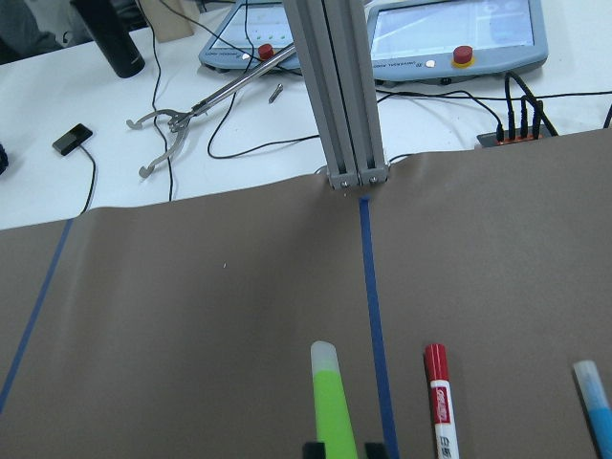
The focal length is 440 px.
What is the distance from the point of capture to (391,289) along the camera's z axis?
43.5 centimetres

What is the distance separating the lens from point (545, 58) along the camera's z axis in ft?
2.23

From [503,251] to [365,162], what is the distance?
168 mm

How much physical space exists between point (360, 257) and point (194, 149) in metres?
0.46

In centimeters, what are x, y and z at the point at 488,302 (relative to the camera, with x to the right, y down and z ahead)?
(16.7, 6.8, 40.4)

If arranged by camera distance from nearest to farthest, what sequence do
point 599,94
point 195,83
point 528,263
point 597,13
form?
point 528,263, point 599,94, point 597,13, point 195,83

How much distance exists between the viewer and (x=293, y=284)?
18.27 inches

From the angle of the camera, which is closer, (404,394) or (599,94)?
(404,394)

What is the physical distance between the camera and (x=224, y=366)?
43.0 centimetres

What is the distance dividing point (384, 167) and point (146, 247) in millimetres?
303

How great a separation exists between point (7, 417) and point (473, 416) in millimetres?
457

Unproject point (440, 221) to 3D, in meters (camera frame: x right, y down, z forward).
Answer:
(0.141, -0.007, 0.465)

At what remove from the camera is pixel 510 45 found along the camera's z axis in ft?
2.33

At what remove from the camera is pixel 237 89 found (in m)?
0.82

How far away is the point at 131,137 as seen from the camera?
34.04 inches

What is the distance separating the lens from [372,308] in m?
0.43

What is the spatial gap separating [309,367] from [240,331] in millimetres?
83

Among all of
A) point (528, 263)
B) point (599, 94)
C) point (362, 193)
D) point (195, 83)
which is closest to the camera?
point (528, 263)

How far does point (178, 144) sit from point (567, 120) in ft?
2.07

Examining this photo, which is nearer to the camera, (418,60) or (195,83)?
(418,60)

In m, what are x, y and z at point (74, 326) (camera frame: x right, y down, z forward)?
(-0.264, 0.112, 0.500)

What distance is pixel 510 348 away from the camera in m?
0.38
